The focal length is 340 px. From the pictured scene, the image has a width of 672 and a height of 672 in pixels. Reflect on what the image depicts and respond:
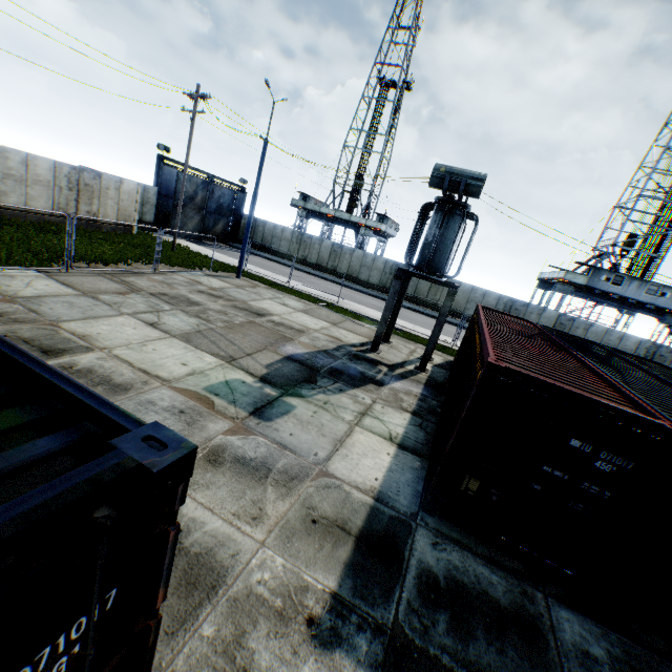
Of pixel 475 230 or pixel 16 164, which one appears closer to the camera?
pixel 475 230

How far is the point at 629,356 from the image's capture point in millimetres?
14289

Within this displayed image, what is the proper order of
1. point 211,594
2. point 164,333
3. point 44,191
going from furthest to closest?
point 44,191 > point 164,333 > point 211,594

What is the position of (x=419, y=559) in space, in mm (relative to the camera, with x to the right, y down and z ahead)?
(1263, 3375, 5082)

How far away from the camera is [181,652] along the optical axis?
128 inches

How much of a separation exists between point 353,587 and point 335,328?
12415mm

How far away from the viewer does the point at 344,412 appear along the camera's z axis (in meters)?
8.70

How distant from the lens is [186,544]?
4270mm

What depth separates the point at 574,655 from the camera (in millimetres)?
4363

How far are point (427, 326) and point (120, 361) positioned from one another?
21093mm

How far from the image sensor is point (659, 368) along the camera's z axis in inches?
527

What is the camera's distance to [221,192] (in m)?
33.8

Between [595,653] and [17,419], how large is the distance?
6908mm

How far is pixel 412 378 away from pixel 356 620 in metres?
9.16

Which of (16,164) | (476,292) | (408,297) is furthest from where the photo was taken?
(408,297)

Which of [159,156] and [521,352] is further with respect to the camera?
[159,156]

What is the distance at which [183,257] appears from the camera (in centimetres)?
2089

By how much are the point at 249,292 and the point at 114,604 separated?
17.2 meters

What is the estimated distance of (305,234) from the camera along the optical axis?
36.3 metres

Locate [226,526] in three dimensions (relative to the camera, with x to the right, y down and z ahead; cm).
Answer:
(-152, 265, 466)

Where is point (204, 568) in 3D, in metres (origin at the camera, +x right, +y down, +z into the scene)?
(-1.59, 2.81, 4.06)

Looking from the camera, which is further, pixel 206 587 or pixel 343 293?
pixel 343 293

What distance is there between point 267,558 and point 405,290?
1300 cm
